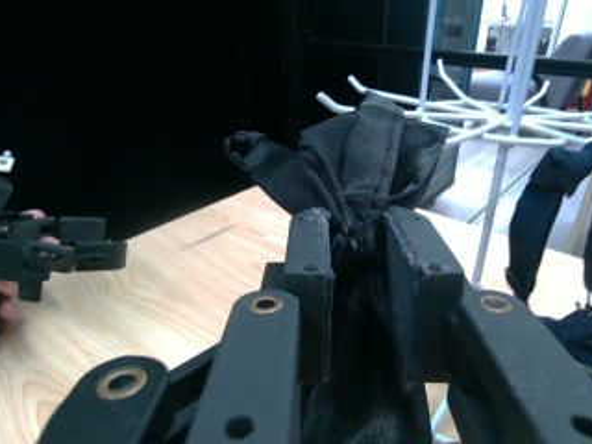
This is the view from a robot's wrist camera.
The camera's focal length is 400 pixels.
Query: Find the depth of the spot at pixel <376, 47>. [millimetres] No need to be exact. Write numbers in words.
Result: One thousand two hundred sixty-three millimetres.
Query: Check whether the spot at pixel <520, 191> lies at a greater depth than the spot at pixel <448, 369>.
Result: Yes.
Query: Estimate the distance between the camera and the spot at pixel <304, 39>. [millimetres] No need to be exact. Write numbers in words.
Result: One thousand three hundred eighty-eight millimetres.
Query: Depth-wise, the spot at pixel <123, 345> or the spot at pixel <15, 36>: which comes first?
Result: The spot at pixel <123, 345>.
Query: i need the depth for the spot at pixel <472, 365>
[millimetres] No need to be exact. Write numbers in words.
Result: Sixty-five millimetres.
